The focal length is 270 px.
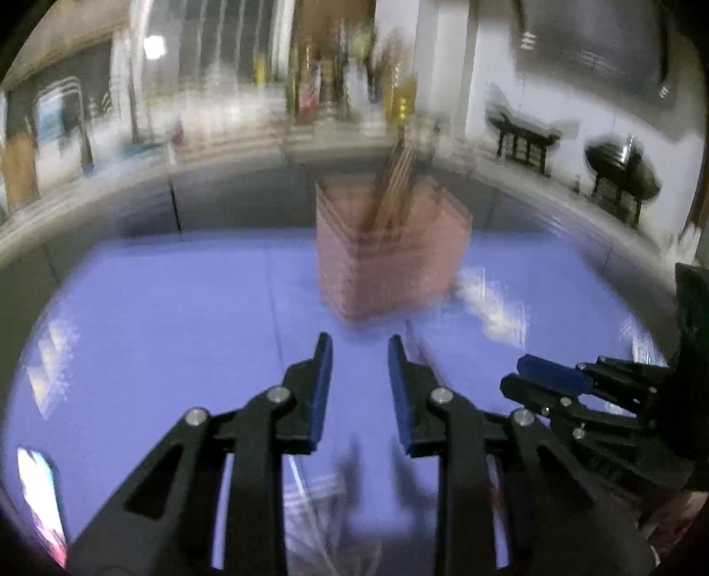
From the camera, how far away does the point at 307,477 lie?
169 mm

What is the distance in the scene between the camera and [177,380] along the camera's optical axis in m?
0.210

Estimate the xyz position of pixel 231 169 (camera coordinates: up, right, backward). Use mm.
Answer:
(268, -308, -565)

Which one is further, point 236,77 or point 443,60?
point 443,60

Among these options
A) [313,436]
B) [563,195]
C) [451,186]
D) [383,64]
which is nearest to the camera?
[313,436]

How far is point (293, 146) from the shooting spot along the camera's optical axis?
64.1 cm

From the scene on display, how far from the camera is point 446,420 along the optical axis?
0.226ft

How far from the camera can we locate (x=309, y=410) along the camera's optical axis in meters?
0.077

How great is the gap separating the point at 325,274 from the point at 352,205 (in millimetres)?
86

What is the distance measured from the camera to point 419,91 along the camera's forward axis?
1.068m

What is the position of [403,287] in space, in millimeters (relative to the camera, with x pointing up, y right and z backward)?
(-7, 48, -294)

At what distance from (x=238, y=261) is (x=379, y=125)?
856 mm

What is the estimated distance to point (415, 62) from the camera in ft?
3.135

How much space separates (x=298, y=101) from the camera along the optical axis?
39.11 inches

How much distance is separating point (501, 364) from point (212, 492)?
1.009 feet

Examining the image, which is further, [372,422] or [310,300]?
[310,300]

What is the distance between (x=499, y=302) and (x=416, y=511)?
30.4 centimetres

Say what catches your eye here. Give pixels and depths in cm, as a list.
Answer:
- kitchen counter (248, 146): 56.5 cm
- smooth purple cloth (177, 319): 26.8 cm
- pink holder (390, 262): 25.6 cm
